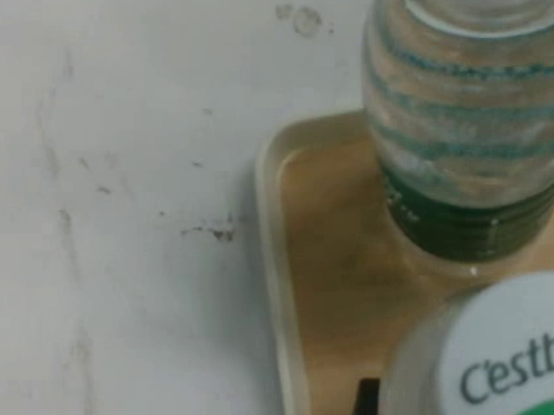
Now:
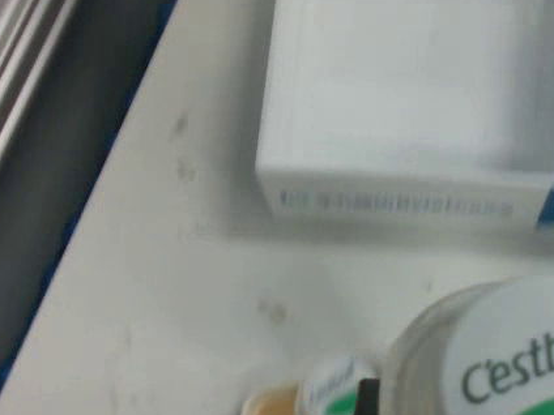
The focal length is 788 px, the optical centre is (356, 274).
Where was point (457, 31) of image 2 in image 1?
out of view
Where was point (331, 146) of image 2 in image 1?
out of view
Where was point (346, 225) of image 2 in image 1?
out of view
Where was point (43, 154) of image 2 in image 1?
out of view
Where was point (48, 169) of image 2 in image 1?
out of view
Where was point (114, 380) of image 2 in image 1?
[51, 131]
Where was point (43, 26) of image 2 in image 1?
out of view
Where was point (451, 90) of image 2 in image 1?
out of view
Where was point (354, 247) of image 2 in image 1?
out of view
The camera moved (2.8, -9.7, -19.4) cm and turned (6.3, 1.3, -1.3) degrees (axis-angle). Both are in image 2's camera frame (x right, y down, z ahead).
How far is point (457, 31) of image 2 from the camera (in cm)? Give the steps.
Match in image 1: out of view, so can't triangulate
Estimated depth ≈ 56.7 cm
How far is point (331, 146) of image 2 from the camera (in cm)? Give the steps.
Match in image 1: out of view, so can't triangulate
Estimated depth ≈ 54.8 cm
